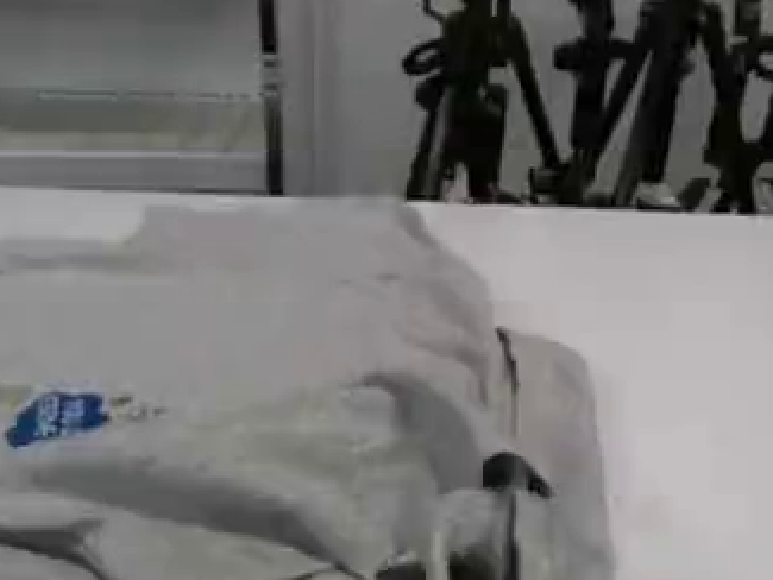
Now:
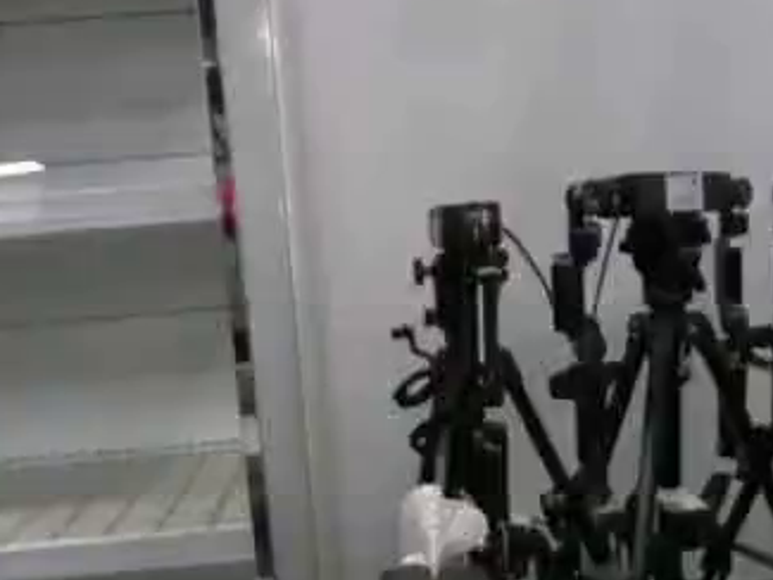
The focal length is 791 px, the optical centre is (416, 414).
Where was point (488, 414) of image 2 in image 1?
[493, 75]
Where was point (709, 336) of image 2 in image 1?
[718, 32]
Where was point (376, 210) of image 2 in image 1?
out of view
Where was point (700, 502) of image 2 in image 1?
[676, 201]
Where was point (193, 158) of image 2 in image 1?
out of view
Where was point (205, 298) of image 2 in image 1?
out of view
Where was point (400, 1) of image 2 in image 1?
out of view
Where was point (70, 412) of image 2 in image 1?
[80, 46]
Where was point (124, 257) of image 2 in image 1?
out of view
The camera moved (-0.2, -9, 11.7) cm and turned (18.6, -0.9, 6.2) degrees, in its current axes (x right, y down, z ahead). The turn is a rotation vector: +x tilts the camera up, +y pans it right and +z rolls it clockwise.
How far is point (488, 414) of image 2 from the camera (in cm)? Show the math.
Same point in image 1: (493, 75)
Lens distortion: small
With the camera's turn undone = (493, 75) rotated by (-18.6, 0.9, -6.2) degrees = (478, 343)
Disparity in y = 343 − 414 = -71 px
Pixels from centre = 343 − 414 = -71 px
Depth = (focal length × move down − pixels from centre × move ahead) / disparity = (791 × (-9) − (-71) × 11.7) / (-71) = (-7119 − (-830.7)) / (-71) = -6288.3 / (-71) = 88.6 cm
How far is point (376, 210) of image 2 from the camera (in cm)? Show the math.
Same point in image 1: out of view, so can't triangulate
Depth ≈ 135.6 cm
